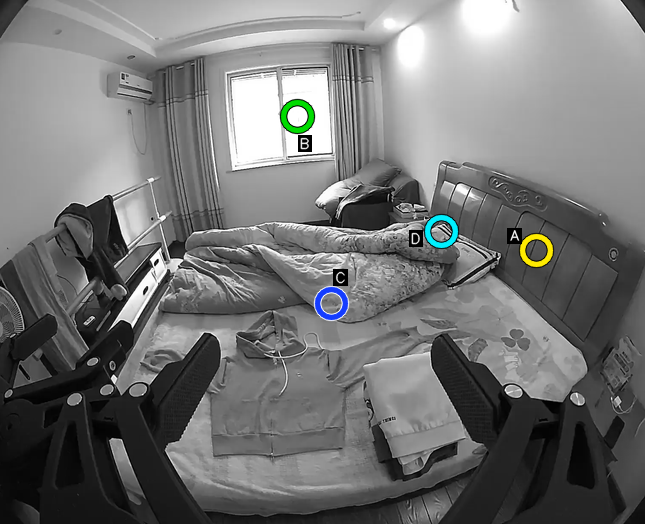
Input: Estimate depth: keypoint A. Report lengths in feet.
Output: Keypoint A is at a depth of 3.4 feet.
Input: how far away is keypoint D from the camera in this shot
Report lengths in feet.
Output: Measured from the camera, keypoint D is 5.8 feet away.
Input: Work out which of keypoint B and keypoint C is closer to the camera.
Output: In this photo, of keypoint B and keypoint C, the one closer to the camera is keypoint C.
